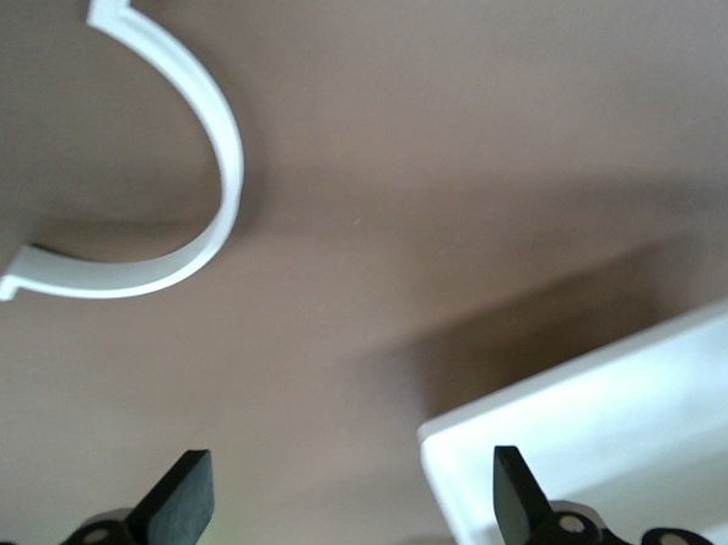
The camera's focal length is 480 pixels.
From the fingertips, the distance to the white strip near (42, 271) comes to 0.221 meters.
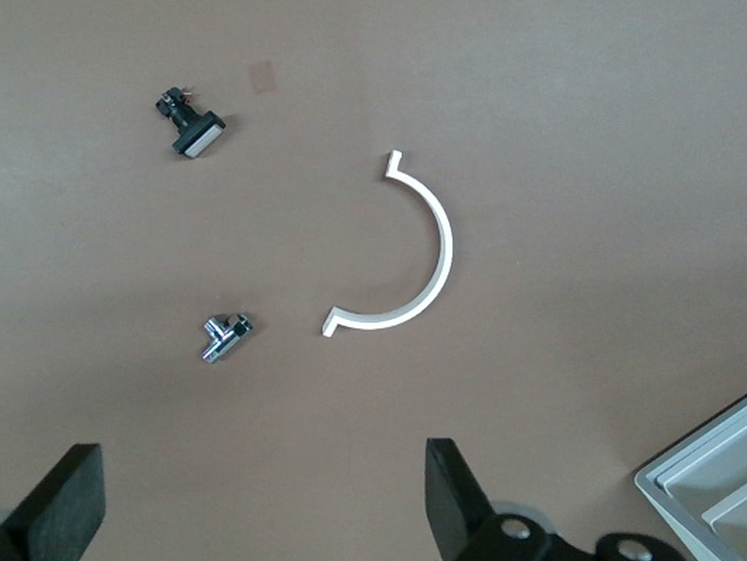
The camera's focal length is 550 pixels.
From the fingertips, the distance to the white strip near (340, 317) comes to 0.379 meters.
